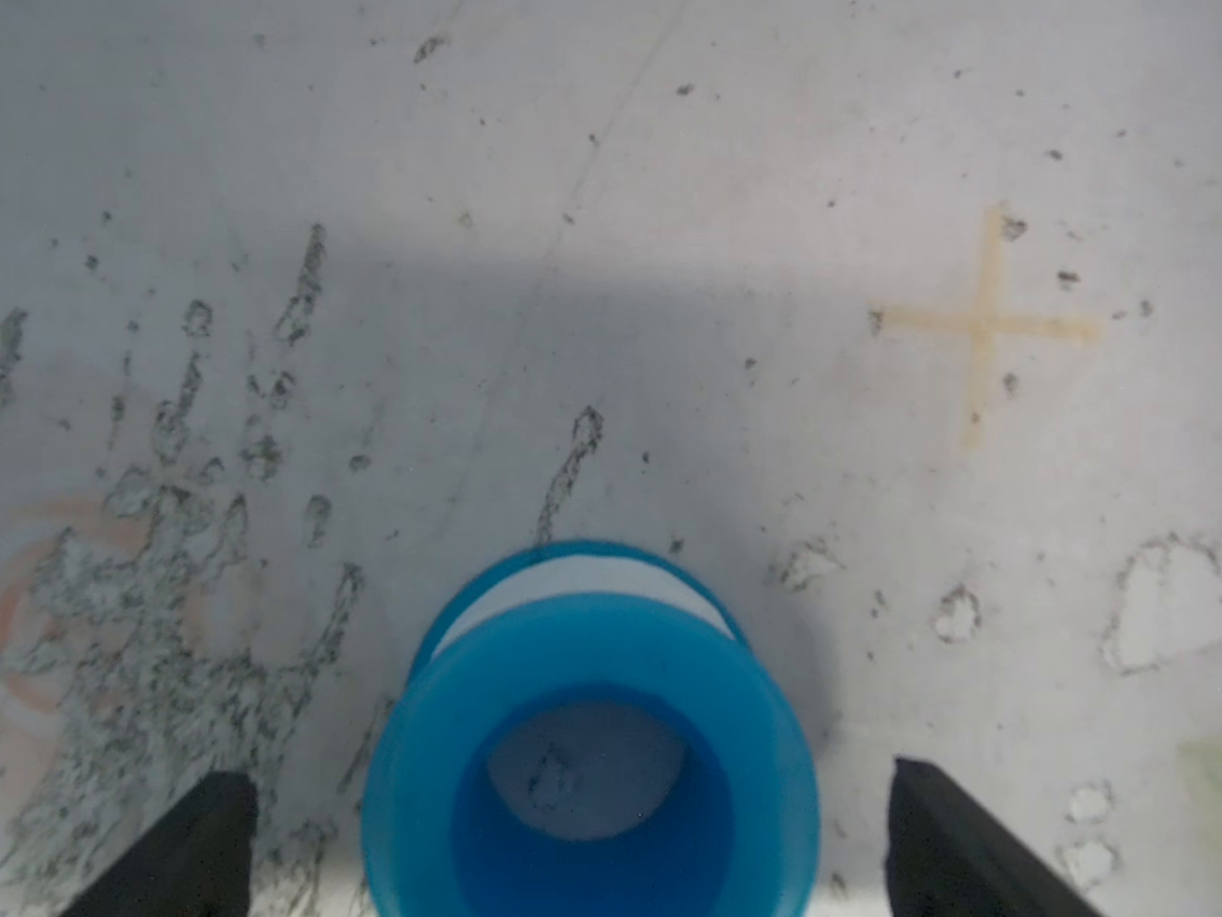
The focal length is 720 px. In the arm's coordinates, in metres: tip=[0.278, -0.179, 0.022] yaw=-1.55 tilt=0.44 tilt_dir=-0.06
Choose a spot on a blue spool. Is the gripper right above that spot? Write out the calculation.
Blue spool: pixel (589, 650)
Where the gripper would land: (563, 735)
Offset right in the picture ~ 0.002 m
Offset up in the picture ~ 0.020 m
Picture right, in the arm's axes = (cos(yaw), sin(yaw)) = (cos(-1.55), sin(-1.55)) = (0.021, -1.000)
Picture up, in the arm's axes = (-sin(yaw), cos(yaw)) = (1.000, 0.021)
Move = offset right * picture right + offset up * picture up = 0.002 * (0.021, -1.000) + 0.020 * (1.000, 0.021) = (0.020, -0.002) m
Target = tip + move = (0.278, -0.179) + (0.020, -0.002) = (0.298, -0.181) m
Length of the move = sqrt(0.020**2 + (-0.002)**2) = 0.02010 m
Lined up (within 0.02 m)? 0.02010 >= 0.02, so no
